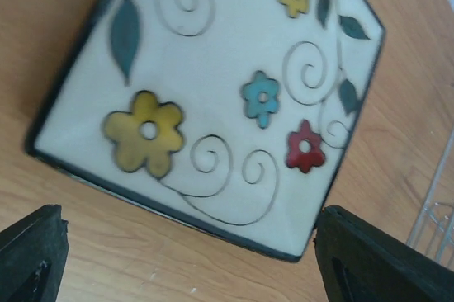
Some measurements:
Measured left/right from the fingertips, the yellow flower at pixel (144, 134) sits 2.5 cm left.
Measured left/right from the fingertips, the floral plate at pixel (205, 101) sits 0.8 cm right.
